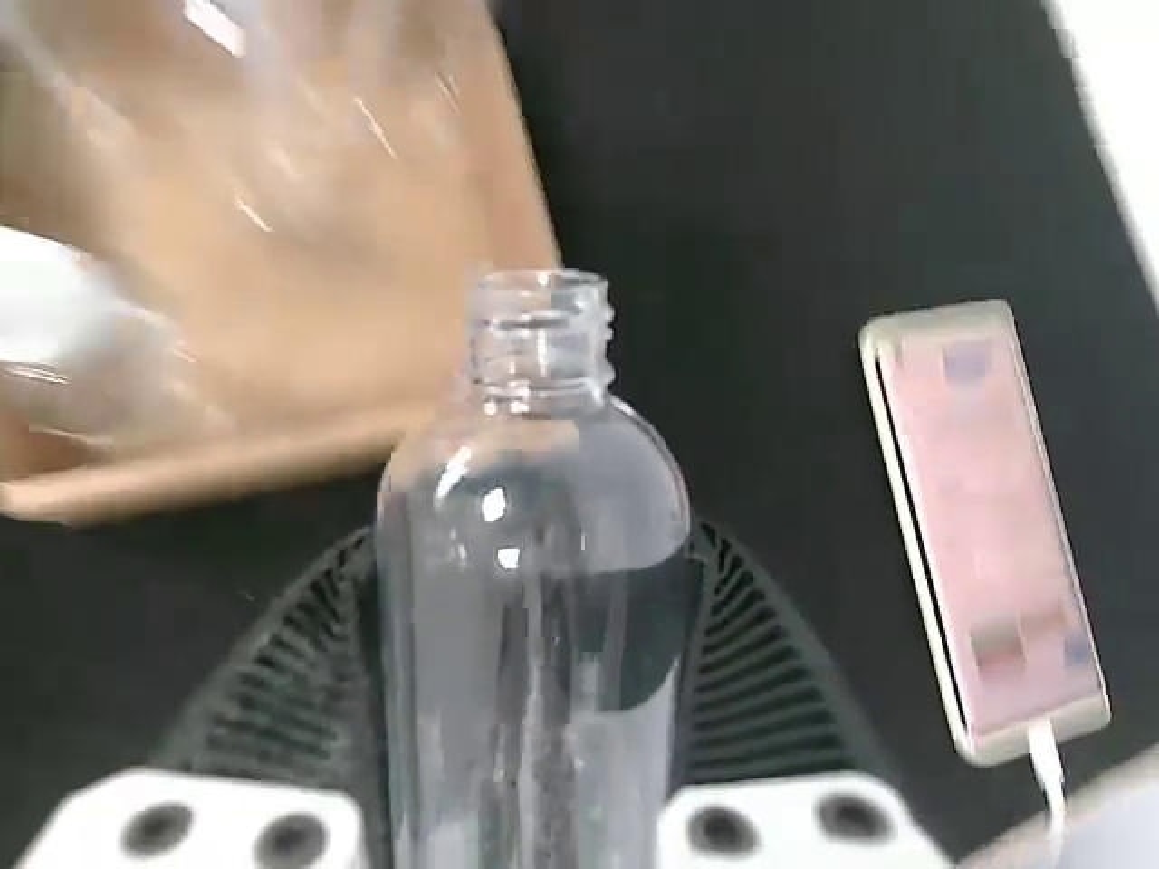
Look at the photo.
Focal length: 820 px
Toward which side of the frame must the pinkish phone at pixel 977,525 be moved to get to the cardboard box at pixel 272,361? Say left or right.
Left.
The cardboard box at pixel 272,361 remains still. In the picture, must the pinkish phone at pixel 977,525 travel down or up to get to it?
Up.
